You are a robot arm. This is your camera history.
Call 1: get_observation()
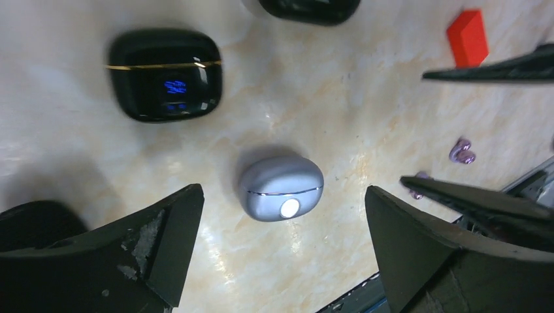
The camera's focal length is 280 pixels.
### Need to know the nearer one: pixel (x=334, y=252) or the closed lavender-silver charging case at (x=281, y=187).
closed lavender-silver charging case at (x=281, y=187)

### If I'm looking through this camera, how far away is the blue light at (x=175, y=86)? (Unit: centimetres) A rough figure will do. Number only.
13

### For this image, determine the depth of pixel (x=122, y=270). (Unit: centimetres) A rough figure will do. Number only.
8

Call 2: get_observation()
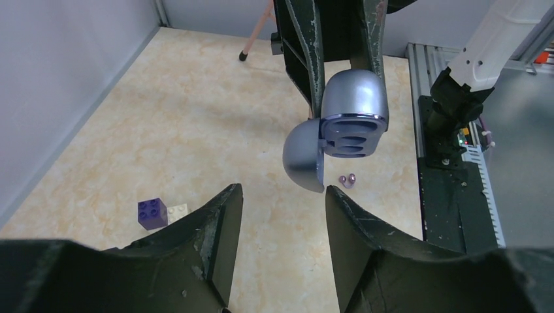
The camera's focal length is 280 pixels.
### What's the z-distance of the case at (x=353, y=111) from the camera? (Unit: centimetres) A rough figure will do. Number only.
11

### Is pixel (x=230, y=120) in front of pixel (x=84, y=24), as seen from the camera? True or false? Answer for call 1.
False.

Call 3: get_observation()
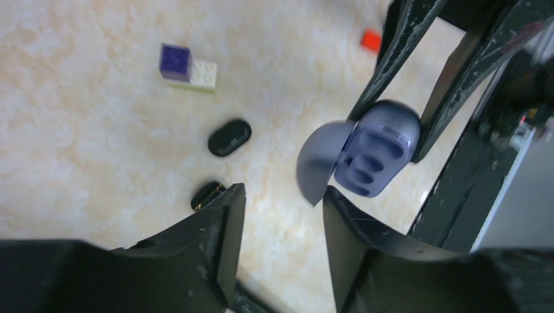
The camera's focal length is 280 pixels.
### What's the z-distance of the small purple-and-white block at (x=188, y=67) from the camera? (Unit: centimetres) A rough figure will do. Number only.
34

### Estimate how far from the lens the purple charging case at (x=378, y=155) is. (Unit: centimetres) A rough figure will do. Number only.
12

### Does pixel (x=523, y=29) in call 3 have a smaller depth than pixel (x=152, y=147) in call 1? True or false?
True.

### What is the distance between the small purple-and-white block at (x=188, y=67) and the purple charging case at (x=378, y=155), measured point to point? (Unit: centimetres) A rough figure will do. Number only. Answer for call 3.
29

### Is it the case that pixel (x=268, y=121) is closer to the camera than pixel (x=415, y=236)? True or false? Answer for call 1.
False.

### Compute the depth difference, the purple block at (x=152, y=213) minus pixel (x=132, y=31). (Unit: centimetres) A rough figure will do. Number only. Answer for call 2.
-34

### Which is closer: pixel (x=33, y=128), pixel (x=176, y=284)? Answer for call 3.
pixel (x=176, y=284)

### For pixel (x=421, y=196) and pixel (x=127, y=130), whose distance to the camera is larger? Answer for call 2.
pixel (x=127, y=130)

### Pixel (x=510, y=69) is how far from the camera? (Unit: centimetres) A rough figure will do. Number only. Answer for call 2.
72

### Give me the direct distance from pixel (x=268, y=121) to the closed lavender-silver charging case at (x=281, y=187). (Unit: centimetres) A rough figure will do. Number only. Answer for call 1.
5

